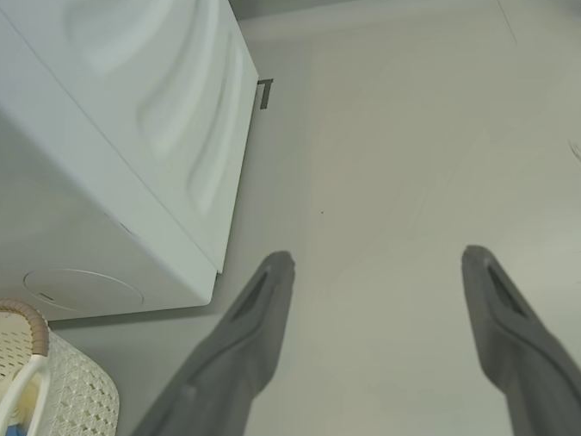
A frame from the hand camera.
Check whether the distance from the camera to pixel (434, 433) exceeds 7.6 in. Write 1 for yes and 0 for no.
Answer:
1
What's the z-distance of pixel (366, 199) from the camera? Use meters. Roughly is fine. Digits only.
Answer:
0.55
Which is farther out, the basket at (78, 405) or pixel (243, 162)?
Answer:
pixel (243, 162)
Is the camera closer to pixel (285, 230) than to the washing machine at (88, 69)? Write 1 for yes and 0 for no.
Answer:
0
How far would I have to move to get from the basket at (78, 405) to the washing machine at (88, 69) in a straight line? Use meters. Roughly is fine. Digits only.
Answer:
0.28
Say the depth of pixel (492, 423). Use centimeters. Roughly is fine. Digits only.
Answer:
35
